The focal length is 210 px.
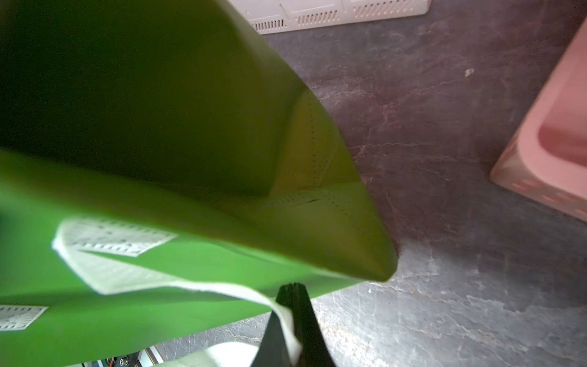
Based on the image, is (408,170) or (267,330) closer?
(267,330)

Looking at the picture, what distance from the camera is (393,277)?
17.9 cm

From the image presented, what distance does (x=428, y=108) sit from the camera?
0.191 metres

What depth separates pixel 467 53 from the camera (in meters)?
0.184

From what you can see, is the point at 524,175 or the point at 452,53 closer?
the point at 524,175

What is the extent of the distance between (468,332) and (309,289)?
12.6 cm

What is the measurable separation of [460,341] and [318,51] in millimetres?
303

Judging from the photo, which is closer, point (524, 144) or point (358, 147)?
point (524, 144)

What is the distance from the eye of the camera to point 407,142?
0.194 metres

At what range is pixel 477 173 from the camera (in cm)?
16.5

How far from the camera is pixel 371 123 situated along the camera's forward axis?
215 mm

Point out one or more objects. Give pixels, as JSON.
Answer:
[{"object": "white strap handle", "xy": [133, 279]}]

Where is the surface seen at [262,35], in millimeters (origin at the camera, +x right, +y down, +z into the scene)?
(-43, -215, 327)

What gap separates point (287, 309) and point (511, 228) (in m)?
0.178

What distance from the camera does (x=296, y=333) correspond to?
6.7 cm

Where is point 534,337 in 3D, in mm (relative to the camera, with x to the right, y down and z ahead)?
(160, 97, 135)

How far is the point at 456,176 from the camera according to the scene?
0.561ft

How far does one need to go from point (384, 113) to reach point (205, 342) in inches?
13.17
